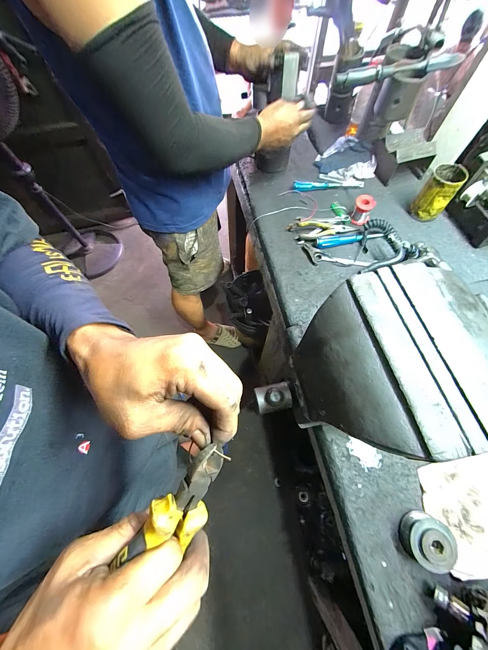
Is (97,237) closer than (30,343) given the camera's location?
No

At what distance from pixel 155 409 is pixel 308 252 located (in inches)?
22.72

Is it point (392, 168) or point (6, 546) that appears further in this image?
point (392, 168)

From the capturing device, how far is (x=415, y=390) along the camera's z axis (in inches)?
8.95

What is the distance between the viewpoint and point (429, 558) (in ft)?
1.202

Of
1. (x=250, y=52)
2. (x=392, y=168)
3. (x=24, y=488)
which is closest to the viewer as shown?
(x=24, y=488)

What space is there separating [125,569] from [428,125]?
277.6 centimetres

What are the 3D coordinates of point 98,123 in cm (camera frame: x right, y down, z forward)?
(-28.6, -39.6, 47.5)

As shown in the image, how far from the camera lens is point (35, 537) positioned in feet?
0.663

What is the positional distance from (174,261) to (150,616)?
2.632 feet

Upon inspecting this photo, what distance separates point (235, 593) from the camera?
1.024 m

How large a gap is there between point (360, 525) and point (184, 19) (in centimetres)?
91.3

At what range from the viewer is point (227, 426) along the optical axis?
0.179 meters

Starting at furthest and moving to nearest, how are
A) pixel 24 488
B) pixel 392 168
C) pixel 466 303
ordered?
pixel 392 168 → pixel 466 303 → pixel 24 488

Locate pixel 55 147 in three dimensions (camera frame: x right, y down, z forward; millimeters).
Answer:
(-1051, -992, 1350)

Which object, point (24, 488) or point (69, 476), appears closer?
point (24, 488)

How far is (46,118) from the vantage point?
1218 mm

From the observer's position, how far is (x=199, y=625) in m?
0.978

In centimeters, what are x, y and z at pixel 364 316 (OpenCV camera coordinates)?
(13.2, -0.9, 26.5)

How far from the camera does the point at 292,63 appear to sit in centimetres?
56.1

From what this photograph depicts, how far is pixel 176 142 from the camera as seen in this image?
1.478 ft

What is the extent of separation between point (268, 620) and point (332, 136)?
1.909m

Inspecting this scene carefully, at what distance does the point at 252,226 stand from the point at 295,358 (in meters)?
0.529
